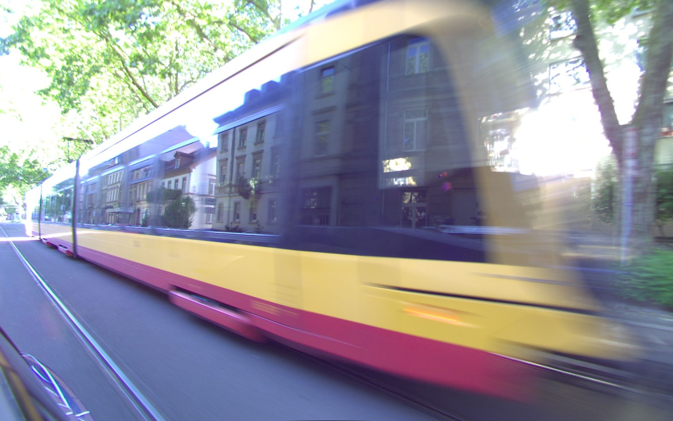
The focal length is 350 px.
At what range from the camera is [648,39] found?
1662mm

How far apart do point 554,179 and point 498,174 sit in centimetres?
28

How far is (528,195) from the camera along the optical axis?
6.36 ft

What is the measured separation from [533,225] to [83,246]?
1109 centimetres

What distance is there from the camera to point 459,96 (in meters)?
2.05

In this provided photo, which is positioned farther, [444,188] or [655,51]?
[444,188]

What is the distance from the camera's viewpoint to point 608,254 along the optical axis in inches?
66.3

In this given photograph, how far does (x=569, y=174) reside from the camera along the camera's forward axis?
1.82 m

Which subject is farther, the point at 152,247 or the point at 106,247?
the point at 106,247

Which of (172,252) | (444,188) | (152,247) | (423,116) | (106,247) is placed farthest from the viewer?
(106,247)

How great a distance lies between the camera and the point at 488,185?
198 cm

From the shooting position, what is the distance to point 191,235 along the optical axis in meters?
4.50

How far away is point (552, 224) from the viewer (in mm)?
1826

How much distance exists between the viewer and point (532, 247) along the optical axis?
186cm

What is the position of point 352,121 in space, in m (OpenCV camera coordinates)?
(0.16, -0.62, 2.55)

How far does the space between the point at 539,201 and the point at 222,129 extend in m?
3.45

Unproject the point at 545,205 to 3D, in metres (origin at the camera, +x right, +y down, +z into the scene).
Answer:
(1.11, -0.02, 1.82)

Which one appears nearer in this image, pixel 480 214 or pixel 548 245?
pixel 548 245

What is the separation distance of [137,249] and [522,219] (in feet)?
20.2

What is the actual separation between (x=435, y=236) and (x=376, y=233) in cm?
42

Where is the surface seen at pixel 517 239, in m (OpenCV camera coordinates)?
(1.01, 0.16, 1.90)

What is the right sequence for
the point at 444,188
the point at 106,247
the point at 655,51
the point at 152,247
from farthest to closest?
1. the point at 106,247
2. the point at 152,247
3. the point at 444,188
4. the point at 655,51

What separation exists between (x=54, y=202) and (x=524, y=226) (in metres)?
17.4
